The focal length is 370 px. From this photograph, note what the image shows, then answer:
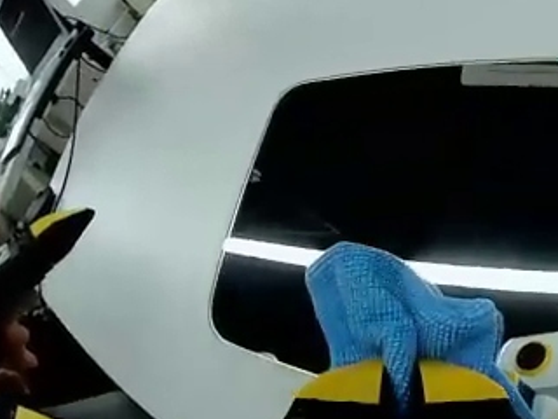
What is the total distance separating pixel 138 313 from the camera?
25.8 cm

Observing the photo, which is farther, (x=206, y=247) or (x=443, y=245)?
(x=206, y=247)

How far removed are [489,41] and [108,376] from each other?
14.22 inches

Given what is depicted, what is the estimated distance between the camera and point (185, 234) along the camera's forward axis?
253 mm

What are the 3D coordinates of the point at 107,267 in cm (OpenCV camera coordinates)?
(-16.5, 5.4, 31.6)

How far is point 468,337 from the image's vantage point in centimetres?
9.6

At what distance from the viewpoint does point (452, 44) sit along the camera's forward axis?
180 millimetres

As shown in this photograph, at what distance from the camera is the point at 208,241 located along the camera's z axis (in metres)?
0.234

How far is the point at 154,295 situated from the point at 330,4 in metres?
0.267

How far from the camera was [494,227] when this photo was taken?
12.6cm

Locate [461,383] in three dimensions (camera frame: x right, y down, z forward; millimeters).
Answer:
(46, 48, 81)

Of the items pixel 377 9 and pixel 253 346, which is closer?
pixel 253 346

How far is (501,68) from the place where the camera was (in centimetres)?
15.0

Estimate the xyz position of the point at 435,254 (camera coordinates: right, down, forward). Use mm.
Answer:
(62, 19, 138)

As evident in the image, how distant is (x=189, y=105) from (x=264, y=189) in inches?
6.53

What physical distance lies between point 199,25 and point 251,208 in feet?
1.090

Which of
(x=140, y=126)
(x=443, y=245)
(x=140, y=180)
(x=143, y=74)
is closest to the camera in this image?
(x=443, y=245)

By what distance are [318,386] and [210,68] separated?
0.325 m

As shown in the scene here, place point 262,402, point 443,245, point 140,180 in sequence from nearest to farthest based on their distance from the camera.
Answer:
point 443,245 → point 262,402 → point 140,180

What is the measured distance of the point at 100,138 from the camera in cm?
48.1

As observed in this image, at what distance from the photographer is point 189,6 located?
0.516 m

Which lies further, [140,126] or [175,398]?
[140,126]
